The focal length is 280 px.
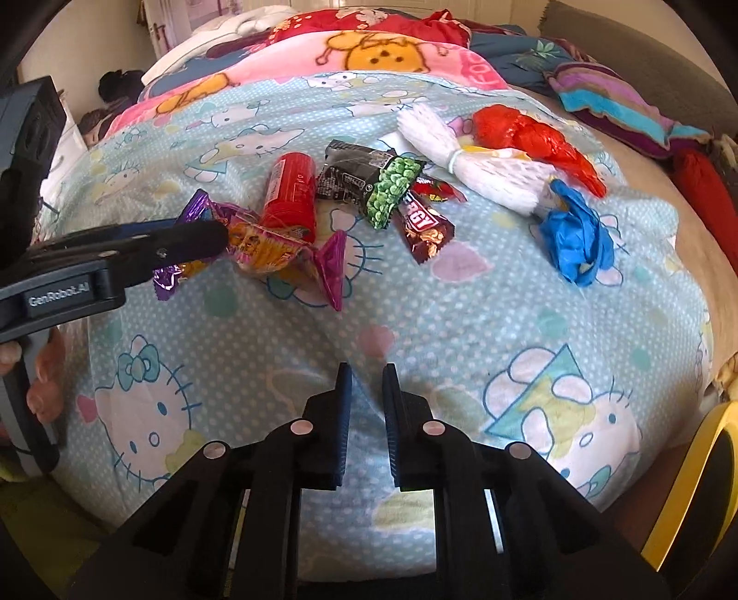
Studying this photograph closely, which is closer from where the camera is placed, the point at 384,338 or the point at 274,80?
the point at 384,338

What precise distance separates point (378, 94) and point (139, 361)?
0.428m

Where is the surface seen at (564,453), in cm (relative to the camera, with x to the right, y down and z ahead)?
(10.1, 7.6, 10.3)

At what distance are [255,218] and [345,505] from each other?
0.547ft

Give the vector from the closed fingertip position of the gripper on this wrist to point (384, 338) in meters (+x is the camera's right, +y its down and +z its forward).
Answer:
(0.007, -0.020, 0.006)

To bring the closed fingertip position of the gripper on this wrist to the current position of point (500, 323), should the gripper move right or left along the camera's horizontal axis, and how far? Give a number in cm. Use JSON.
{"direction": "right", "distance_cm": 7.0}

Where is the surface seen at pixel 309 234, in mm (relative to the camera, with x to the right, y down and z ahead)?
(-33, -39, 156)

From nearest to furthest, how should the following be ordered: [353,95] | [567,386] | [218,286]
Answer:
[567,386] → [218,286] → [353,95]

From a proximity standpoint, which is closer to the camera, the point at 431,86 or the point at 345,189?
the point at 345,189

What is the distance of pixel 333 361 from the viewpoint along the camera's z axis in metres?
0.131

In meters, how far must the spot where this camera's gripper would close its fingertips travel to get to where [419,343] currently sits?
0.030

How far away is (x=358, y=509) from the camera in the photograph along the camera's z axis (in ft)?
0.324

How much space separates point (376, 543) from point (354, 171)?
206 mm

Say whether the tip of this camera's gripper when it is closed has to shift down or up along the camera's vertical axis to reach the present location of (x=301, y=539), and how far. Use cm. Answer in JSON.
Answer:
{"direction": "down", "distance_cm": 7.1}

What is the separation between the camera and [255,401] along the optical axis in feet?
0.398

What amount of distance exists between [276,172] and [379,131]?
142 millimetres

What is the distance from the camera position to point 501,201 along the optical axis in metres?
0.184

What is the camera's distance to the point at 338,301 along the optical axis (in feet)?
0.476

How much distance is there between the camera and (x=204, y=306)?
0.146 meters

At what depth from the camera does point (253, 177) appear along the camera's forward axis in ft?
0.648

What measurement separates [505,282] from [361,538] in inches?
6.13

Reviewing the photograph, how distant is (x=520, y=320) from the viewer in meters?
0.139

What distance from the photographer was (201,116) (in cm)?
31.6

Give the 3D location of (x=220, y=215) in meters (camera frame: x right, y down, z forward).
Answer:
(-0.083, -0.050, 0.140)

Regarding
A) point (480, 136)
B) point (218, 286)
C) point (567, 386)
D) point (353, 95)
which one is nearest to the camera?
point (567, 386)

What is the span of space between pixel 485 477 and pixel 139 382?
0.176 meters
